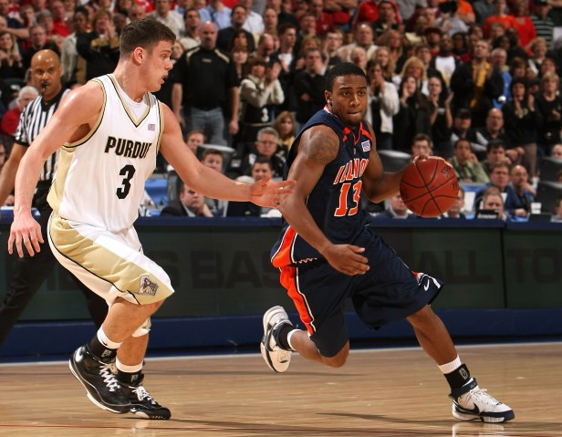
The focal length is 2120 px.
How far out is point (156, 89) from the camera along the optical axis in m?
11.0

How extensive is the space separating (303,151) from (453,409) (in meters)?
1.58

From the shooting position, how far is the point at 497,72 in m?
31.7

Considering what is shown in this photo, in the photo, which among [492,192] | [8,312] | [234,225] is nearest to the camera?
[8,312]

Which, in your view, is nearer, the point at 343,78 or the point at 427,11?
the point at 343,78

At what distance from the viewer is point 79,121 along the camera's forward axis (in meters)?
10.3

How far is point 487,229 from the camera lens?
70.0ft

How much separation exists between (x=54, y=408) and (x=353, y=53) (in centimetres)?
1593

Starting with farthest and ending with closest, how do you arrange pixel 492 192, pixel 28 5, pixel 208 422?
pixel 28 5 > pixel 492 192 > pixel 208 422

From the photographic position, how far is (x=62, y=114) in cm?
1022

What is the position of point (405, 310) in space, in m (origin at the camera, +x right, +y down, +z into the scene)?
(0.66, 0.49, 11.30)

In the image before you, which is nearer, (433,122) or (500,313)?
(500,313)

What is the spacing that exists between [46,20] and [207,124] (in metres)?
2.61

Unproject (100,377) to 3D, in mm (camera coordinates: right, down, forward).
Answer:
(-924, 814, 10867)

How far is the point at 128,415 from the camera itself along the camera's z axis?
1139 cm

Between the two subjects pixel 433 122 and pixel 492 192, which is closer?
pixel 492 192

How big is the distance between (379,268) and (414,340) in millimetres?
9853

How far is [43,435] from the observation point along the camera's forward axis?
32.8 ft

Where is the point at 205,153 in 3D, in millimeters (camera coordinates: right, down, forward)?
(-793, -682, 22312)

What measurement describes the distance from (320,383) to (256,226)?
545 centimetres

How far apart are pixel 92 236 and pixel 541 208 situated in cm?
1605

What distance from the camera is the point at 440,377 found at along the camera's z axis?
15133 millimetres

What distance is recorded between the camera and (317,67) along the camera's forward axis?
27.3m
